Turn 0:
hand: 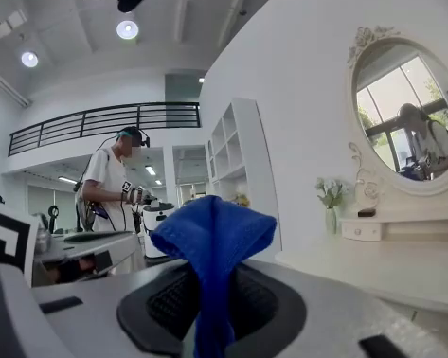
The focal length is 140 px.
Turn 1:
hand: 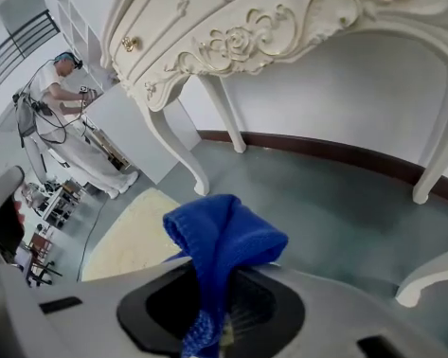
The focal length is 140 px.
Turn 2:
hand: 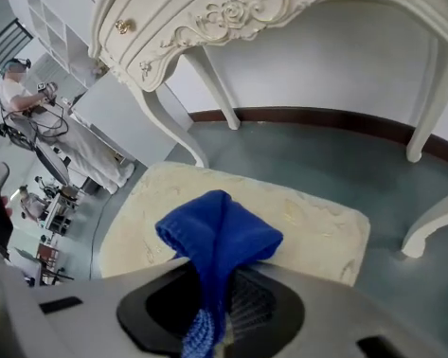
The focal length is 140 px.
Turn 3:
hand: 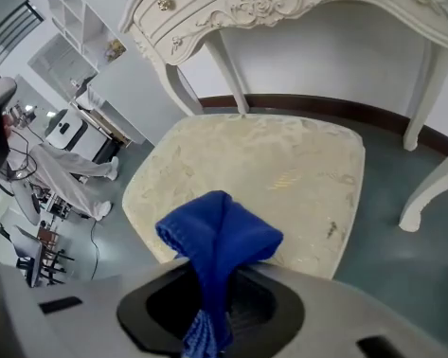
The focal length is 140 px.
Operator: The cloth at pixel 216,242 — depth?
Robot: Close to 9 cm.
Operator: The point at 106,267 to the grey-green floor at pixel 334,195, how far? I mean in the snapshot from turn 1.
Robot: Roughly 73 cm.
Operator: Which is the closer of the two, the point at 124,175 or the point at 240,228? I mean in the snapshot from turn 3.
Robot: The point at 240,228, by the look of it.
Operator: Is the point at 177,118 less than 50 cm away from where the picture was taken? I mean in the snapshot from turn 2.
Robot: no
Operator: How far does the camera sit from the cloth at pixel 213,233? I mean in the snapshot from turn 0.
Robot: Roughly 10 cm.
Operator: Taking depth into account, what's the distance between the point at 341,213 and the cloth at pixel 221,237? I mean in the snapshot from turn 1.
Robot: roughly 58 cm
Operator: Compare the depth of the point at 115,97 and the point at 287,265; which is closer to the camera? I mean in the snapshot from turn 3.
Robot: Going with the point at 287,265.
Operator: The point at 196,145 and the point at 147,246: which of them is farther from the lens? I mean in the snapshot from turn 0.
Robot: I think the point at 196,145.
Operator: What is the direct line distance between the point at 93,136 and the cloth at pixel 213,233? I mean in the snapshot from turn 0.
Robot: Looks like 405 cm.
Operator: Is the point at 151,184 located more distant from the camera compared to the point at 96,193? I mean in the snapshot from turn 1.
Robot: no
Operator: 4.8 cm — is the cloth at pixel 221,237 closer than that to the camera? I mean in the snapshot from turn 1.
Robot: no
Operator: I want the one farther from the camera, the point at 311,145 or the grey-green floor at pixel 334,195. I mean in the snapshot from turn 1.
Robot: That's the point at 311,145.
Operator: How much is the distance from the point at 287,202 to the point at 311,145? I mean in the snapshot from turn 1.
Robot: Best guess: 31 cm.
